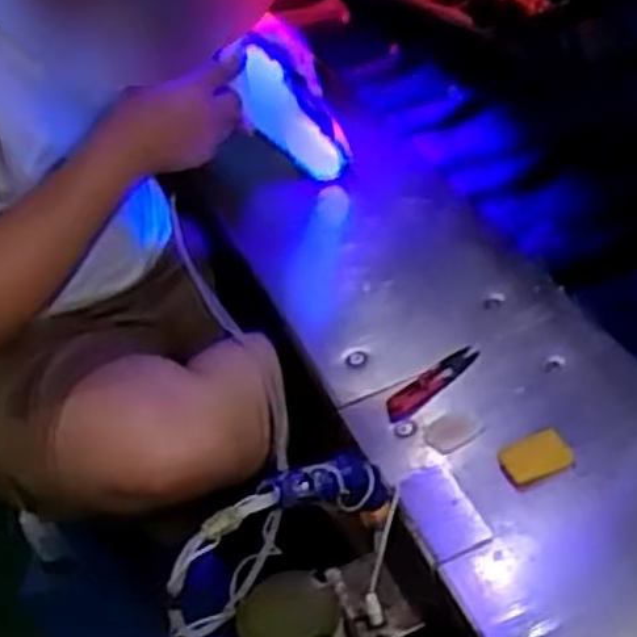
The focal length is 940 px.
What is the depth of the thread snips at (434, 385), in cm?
80.4
